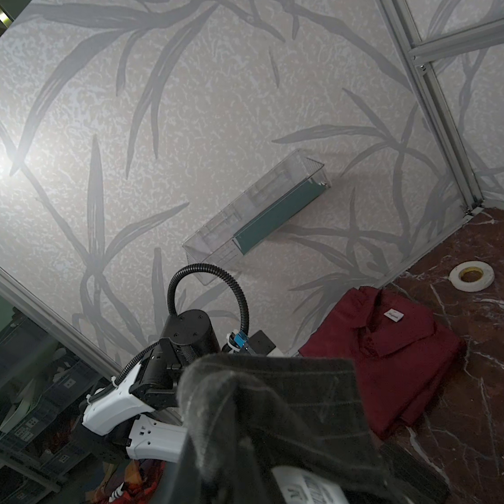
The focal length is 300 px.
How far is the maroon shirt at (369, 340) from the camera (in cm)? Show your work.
Actual size ≈ 28.0 cm
Edges: (333, 307), (432, 399)
Size in pixels = sqrt((432 - 333)^2 + (399 - 307)^2) = 135 px
Distance from the camera = focal length * actual size / size in pixels = 300 * 28.0 / 135 = 62.2 cm
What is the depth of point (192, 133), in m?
0.68
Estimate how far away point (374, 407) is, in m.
0.57
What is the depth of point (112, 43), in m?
0.60
